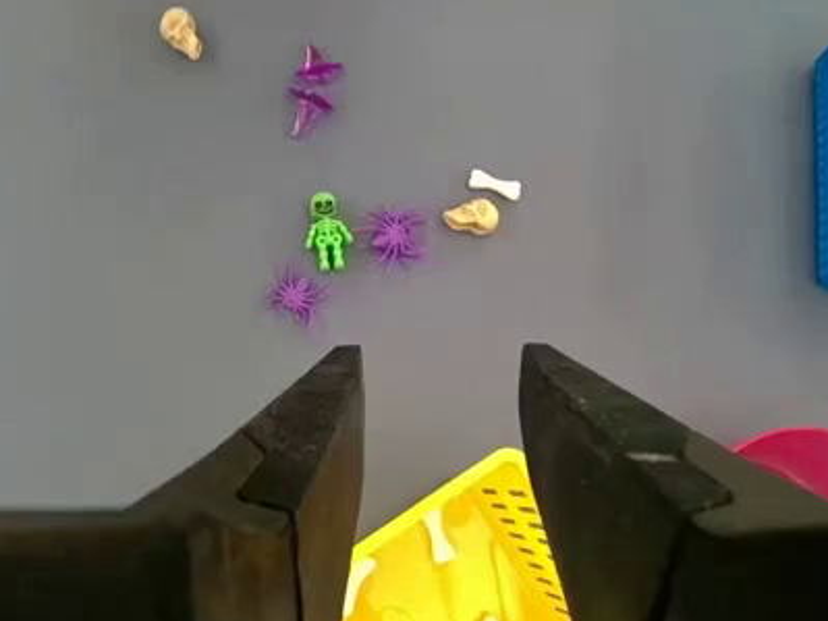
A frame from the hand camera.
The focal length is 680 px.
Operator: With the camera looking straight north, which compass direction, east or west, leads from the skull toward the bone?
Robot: East
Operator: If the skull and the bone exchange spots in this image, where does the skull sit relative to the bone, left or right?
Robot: Right
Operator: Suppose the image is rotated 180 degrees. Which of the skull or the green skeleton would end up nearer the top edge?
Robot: The green skeleton
